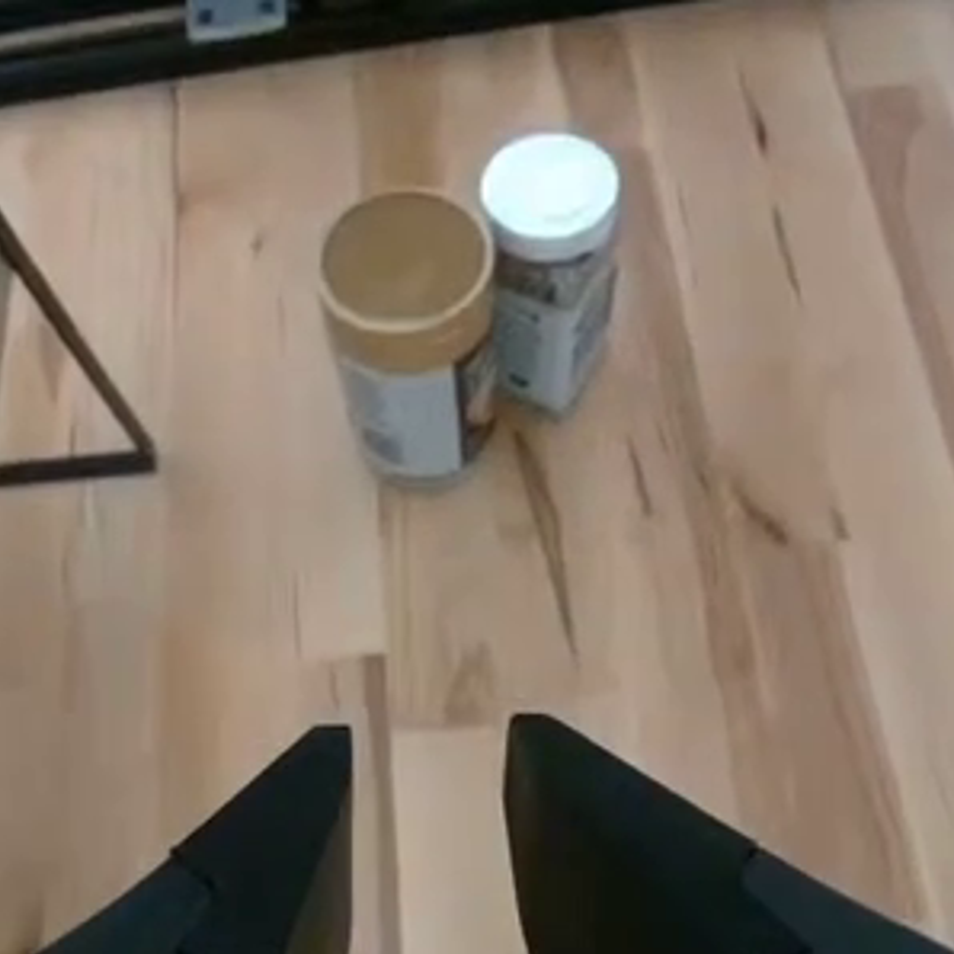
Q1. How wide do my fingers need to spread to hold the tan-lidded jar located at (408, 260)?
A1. 5.1 cm.

